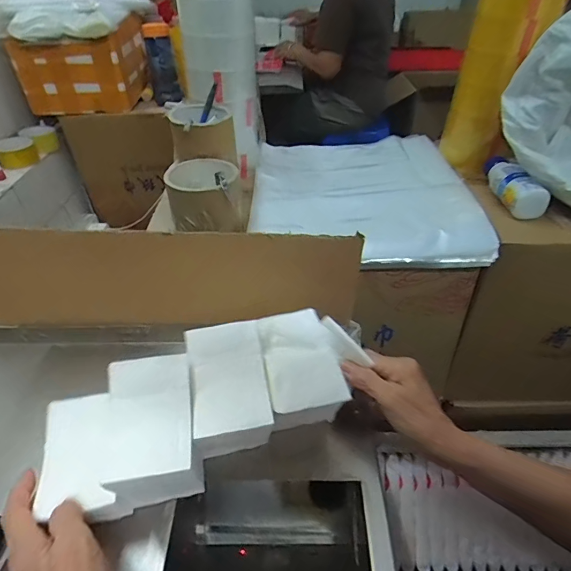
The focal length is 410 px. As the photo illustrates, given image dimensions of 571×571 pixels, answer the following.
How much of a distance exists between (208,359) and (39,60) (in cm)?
98.5

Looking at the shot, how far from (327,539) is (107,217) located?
42.71 inches

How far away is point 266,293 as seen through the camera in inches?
18.38

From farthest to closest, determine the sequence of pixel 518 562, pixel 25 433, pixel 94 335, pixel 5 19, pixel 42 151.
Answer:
1. pixel 42 151
2. pixel 5 19
3. pixel 94 335
4. pixel 25 433
5. pixel 518 562

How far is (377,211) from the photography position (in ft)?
1.999

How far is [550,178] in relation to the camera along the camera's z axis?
21.50 inches

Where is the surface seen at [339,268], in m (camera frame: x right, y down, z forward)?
(0.060, -0.019, 0.453)

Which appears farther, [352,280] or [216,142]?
[216,142]

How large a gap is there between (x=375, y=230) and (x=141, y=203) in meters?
0.864

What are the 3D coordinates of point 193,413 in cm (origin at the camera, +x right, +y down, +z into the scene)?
(-7.7, 10.8, 34.4)

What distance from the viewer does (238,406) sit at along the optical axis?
0.349 meters

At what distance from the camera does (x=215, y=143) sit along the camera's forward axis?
1.997 feet

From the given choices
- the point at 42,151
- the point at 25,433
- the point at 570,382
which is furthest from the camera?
the point at 42,151

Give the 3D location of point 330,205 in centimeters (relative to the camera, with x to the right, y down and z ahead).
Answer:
(7.1, -12.7, 64.9)

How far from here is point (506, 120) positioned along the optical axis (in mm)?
535

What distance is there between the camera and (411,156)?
72.0 cm

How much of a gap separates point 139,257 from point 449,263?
15.82 inches

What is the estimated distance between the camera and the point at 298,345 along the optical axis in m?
0.392

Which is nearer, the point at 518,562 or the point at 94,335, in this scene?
the point at 518,562

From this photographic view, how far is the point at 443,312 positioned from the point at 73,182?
3.495 feet

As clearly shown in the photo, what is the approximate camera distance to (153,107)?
42.39 inches

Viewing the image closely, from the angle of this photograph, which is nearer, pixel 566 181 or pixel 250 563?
pixel 250 563

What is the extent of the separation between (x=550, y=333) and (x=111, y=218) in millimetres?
1158
